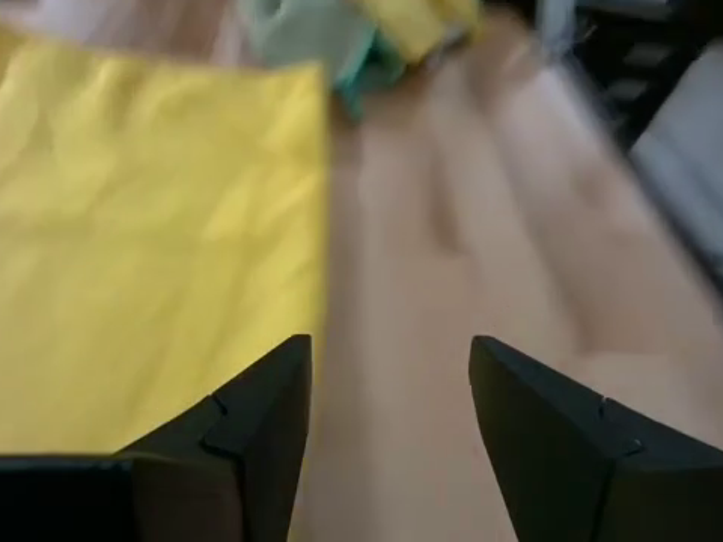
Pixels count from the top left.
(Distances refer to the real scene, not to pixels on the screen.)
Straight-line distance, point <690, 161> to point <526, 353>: 235.0 cm.
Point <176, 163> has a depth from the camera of 25.8 cm.
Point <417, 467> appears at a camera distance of 17.4 cm.
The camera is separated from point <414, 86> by 36.5 cm.
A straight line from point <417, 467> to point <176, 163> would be 19.4 cm long.
